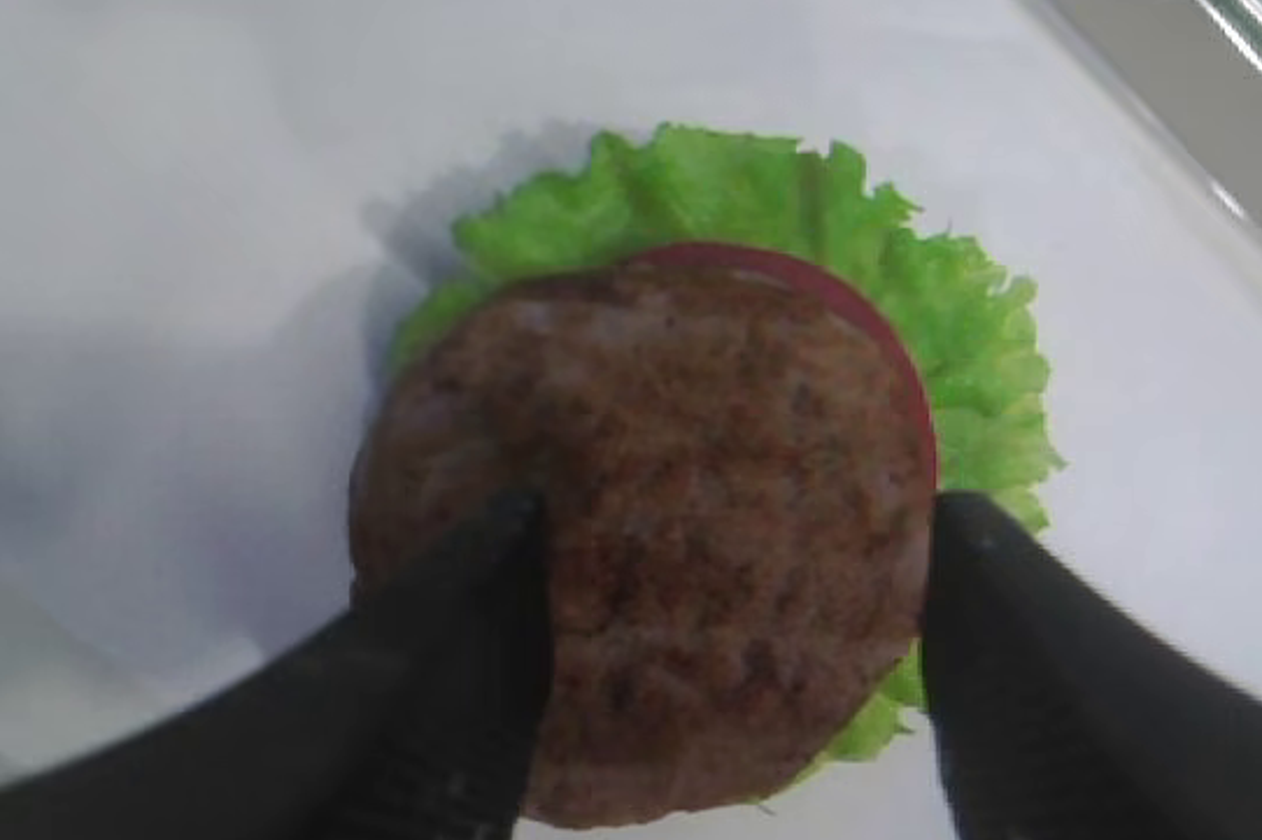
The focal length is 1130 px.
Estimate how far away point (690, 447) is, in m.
0.15
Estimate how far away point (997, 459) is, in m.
0.21
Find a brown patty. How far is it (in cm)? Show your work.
Location: (711, 433)
Endpoints: (496, 299), (823, 743)
Size in pixels = √((823 − 496)² + (743 − 299)²) = 551 px
Real size ≈ 7.8 cm
Distance from the camera = focal length × real size / size in pixels = 1130 × 7.8 / 551 = 16.0 cm
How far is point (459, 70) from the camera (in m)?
0.20
